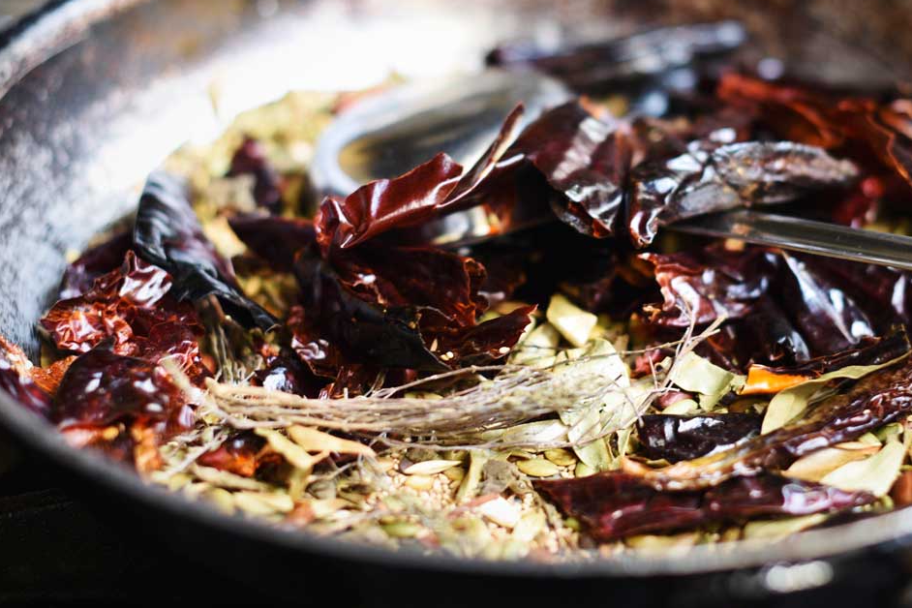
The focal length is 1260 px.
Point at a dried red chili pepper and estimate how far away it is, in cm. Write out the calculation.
Pixel: (687, 509)
Edge pixels: (549, 499), (874, 499)
Span in the image = 874 - 549 = 325 px
Real span ≈ 7.5 cm
Depth = focal length * real span / span in the image = 1260 * 7.5 / 325 = 29.1 cm
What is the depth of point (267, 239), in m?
0.367
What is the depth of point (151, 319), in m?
0.341
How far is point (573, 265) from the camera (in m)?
0.354
